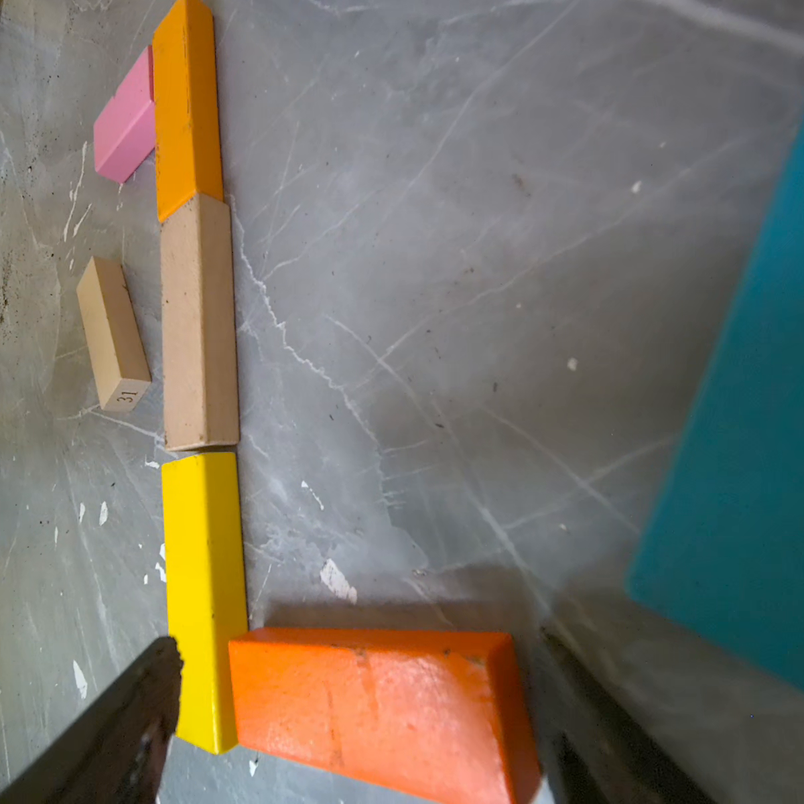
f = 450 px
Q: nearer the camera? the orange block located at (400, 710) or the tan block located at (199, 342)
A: The orange block.
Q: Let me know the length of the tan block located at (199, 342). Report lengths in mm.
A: 88 mm.
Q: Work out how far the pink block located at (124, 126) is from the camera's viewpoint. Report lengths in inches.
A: 9 in.
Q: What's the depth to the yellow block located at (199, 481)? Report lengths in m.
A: 0.16 m.
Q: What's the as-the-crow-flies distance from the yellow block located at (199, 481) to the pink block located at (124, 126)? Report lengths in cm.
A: 17 cm.
